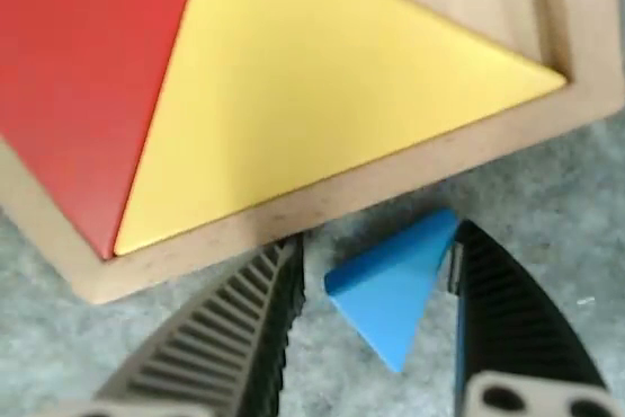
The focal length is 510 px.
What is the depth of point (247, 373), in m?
0.083
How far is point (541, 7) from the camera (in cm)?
10.2
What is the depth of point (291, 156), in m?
0.106
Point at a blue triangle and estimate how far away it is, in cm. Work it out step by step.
Position in the image: (393, 287)
Edge pixels: (348, 261), (429, 293)
Span in pixels = √((429 - 348)² + (293 - 261)²) = 87 px
Physical span ≈ 2.1 cm
Distance = focal length · physical span / span in pixels = 510 · 2.1 / 87 = 12.3 cm
